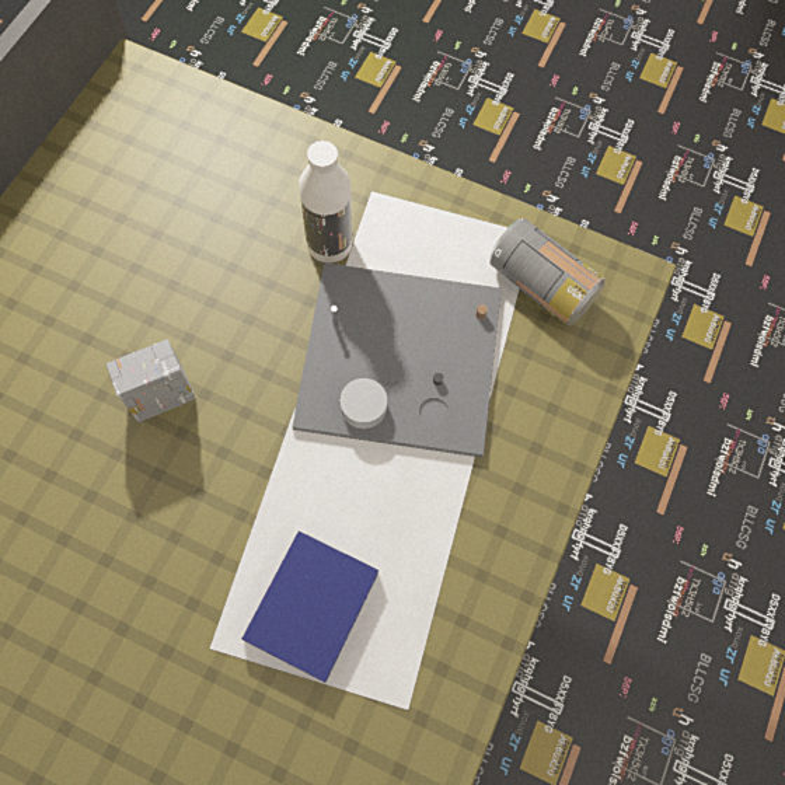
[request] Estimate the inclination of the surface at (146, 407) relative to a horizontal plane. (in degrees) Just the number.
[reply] 90
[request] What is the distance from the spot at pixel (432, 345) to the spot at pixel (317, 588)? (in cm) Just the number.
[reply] 29.7
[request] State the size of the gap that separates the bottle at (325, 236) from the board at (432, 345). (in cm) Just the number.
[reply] 0.6
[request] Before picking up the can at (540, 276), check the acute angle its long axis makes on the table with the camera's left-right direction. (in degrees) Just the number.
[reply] 42
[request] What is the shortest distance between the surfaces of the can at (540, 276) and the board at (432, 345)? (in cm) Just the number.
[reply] 1.2
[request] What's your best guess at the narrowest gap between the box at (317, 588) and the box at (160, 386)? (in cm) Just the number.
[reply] 19.2
